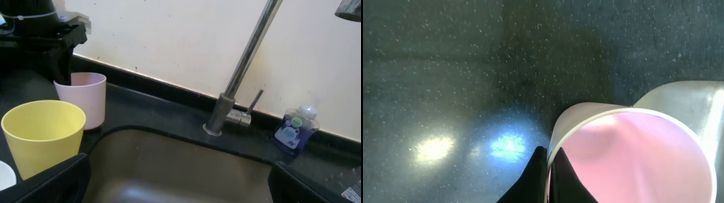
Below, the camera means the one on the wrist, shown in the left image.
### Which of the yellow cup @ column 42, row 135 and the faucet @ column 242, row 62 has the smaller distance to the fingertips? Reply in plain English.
Should be the yellow cup.

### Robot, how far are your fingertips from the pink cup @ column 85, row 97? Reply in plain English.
0.225 m.

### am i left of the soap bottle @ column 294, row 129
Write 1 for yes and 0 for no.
1

